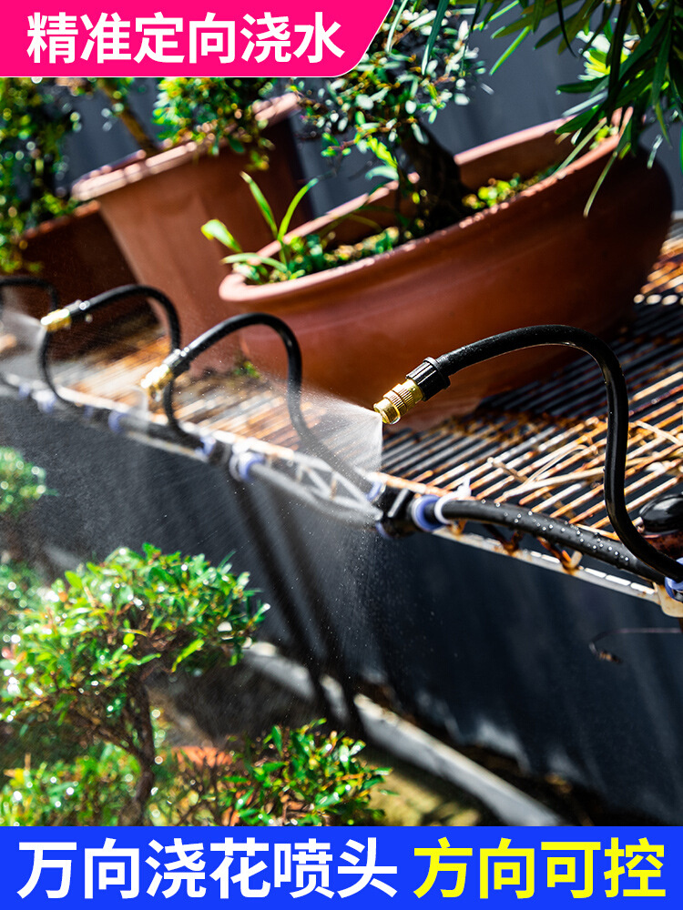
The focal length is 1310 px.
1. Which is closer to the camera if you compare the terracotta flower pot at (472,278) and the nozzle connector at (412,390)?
the nozzle connector
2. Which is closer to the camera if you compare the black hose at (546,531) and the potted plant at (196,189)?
the black hose
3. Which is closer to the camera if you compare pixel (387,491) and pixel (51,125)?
pixel (387,491)
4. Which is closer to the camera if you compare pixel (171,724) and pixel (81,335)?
pixel (171,724)
